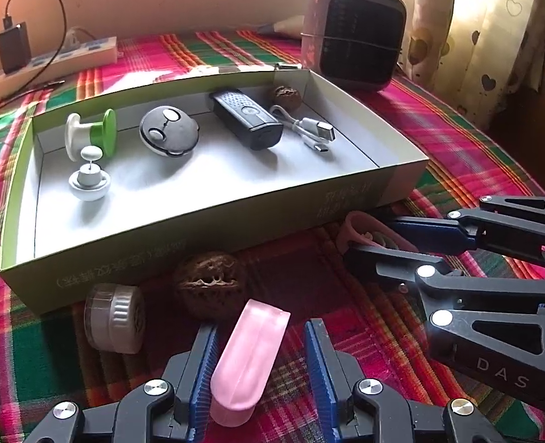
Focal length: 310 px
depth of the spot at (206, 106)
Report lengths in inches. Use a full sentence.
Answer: The depth of the spot at (206, 106) is 9.5 inches.
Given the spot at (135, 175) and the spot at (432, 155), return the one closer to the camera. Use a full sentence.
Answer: Weighing the spot at (135, 175) against the spot at (432, 155) for camera distance, the nearer is the spot at (135, 175).
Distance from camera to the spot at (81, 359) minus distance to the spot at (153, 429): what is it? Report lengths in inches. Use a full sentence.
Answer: Along the optical axis, the spot at (81, 359) is offset behind the spot at (153, 429) by 1.7 inches.
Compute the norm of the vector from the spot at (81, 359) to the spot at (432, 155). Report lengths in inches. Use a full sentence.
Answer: The Euclidean distance from the spot at (81, 359) to the spot at (432, 155) measures 12.3 inches.
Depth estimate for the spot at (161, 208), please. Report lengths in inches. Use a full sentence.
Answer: The spot at (161, 208) appears at a camera distance of 6.6 inches.
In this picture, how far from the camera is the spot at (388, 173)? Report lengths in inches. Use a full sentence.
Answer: The spot at (388, 173) appears at a camera distance of 6.7 inches.
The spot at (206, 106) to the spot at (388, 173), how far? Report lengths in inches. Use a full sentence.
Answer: Between the spot at (206, 106) and the spot at (388, 173), the distance is 6.1 inches.
